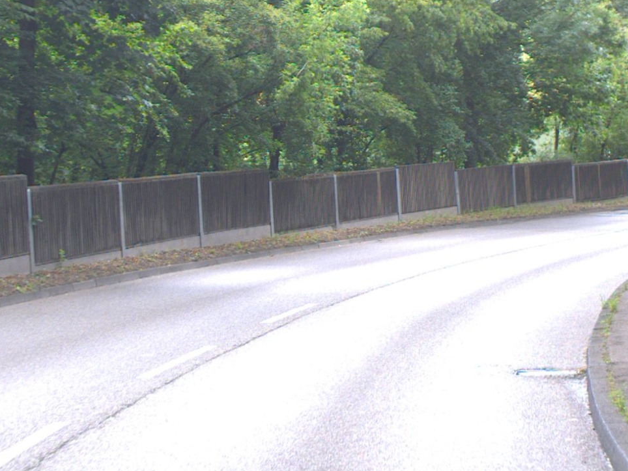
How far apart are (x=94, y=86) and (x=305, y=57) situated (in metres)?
7.53

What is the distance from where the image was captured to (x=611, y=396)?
49.5 feet

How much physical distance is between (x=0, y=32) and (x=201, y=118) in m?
9.63

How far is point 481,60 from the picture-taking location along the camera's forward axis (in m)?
53.5

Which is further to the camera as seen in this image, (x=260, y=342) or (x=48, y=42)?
(x=48, y=42)

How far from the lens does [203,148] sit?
1532 inches

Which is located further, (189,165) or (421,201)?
(421,201)

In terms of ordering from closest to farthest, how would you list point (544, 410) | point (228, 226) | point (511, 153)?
point (544, 410), point (228, 226), point (511, 153)

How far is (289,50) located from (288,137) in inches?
187

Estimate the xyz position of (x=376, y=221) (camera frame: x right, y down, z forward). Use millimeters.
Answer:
(1235, -271, 44350)

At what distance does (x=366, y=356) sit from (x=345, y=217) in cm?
2370

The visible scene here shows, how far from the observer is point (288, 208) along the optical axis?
39.2 m

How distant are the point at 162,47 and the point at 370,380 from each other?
1495cm

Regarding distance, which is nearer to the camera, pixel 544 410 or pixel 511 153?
pixel 544 410

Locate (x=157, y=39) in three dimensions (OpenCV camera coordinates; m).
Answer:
(-2.43, -3.03, 34.66)

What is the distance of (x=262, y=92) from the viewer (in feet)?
135

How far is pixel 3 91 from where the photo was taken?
29.0 meters

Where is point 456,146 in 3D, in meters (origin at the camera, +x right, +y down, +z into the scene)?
(3.26, -2.01, 50.99)

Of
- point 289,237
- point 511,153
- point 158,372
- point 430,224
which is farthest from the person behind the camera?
point 511,153

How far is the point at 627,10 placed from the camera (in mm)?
57410

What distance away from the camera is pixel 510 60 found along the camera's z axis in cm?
5395

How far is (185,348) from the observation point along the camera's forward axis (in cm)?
1922

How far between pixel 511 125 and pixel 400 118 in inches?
306
